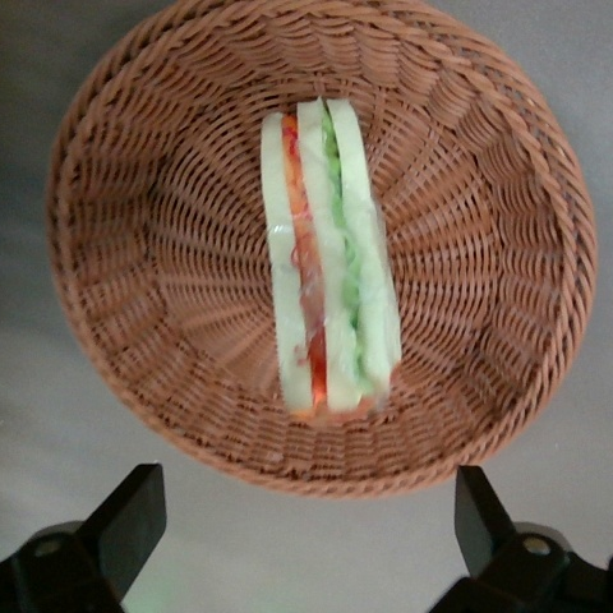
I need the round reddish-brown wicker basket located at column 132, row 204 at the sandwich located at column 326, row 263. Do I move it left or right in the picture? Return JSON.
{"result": "right"}
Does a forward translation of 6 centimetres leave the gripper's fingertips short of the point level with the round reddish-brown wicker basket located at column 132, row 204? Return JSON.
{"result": true}
